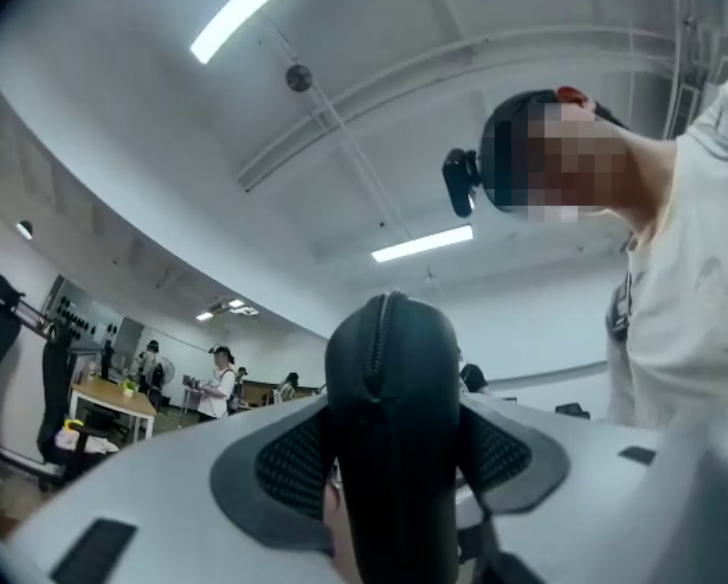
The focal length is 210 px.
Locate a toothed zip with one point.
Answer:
[375, 344]

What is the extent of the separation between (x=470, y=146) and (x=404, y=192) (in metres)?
0.925

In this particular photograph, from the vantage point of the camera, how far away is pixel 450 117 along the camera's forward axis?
62.34 inches

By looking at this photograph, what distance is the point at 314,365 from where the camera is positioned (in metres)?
4.217

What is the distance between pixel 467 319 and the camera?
3029 mm

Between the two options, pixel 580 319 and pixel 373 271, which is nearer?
pixel 580 319

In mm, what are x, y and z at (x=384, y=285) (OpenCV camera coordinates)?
(364, -115, 3804)

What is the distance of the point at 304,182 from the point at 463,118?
1939mm

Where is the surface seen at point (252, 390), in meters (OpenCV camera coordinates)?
(-2.800, 2.386, 4.693)

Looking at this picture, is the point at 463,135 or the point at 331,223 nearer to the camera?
the point at 463,135

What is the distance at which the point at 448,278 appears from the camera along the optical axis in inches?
133.78

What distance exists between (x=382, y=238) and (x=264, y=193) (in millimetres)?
1747

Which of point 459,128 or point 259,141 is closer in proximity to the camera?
point 459,128

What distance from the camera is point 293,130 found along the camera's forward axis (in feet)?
5.918

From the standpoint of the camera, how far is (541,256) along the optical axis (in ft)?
8.362

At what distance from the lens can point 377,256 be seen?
254.7cm

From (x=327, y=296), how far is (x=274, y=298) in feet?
3.377

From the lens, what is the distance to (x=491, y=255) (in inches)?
113.62
